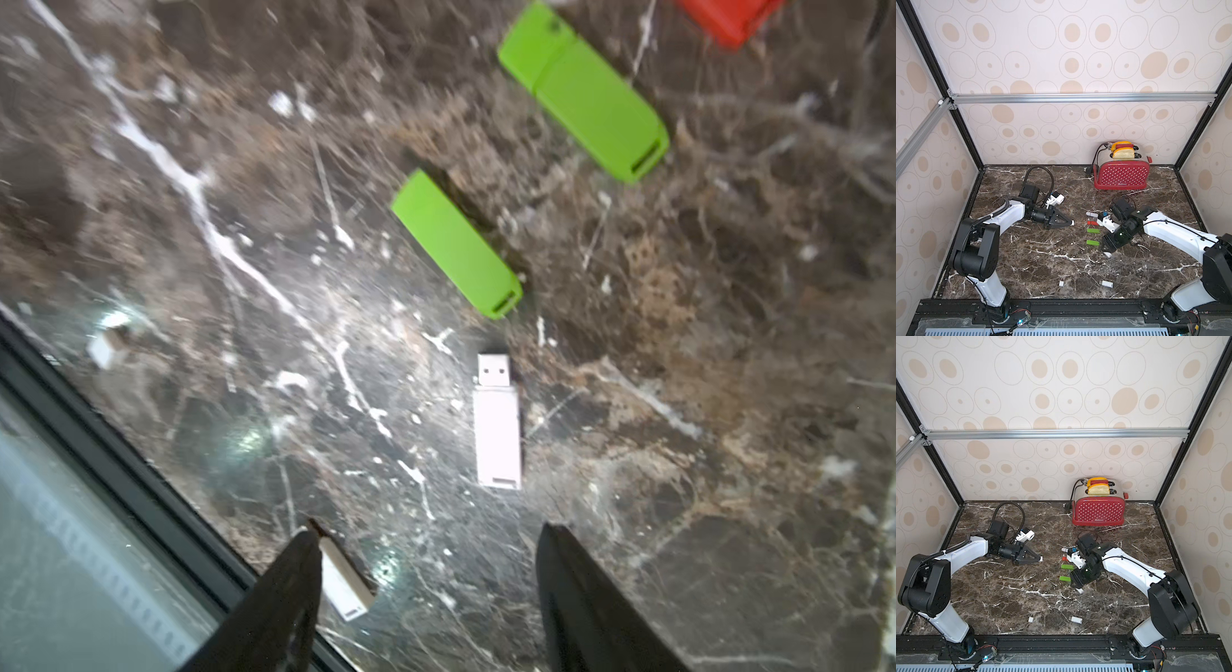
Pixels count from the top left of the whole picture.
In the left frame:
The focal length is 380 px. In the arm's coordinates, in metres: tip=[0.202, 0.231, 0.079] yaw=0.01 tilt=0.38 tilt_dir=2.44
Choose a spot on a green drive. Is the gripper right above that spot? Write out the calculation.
Green drive: at (456, 243)
Going straight down, the gripper lands at: (480, 432)
Error right in the image ≈ -0.010 m
Error up in the image ≈ 0.070 m
Image right, in the arm's axes = (cos(yaw), sin(yaw)) = (cos(0.01), sin(0.01)) = (1.000, 0.010)
Image up, in the arm's axes = (-sin(yaw), cos(yaw)) = (-0.010, 1.000)
Move = error right × image right + error up × image up = -0.010 × (1.000, 0.010) + 0.070 × (-0.010, 1.000) = (-0.011, 0.070) m
New position = tip + move = (0.202, 0.231) + (-0.011, 0.070) = (0.191, 0.301) m
Distance to move = √((-0.011)² + 0.070²) = 0.071 m
Lined up (within 0.02 m)? 0.071 ≥ 0.02, so no
